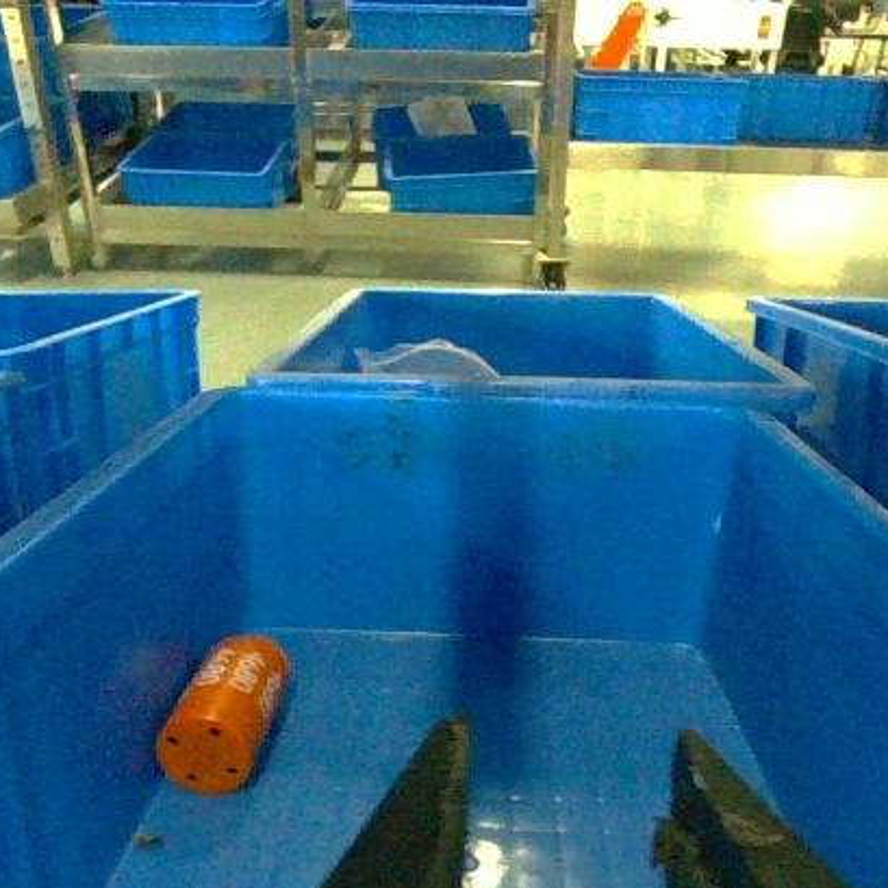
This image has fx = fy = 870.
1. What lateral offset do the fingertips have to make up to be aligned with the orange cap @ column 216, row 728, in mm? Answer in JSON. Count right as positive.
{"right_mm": -124}
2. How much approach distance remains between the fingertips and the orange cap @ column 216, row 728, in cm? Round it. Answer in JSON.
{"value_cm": 22}
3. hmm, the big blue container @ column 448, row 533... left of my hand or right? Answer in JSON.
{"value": "left"}
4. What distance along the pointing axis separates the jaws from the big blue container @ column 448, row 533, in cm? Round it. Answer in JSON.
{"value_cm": 38}
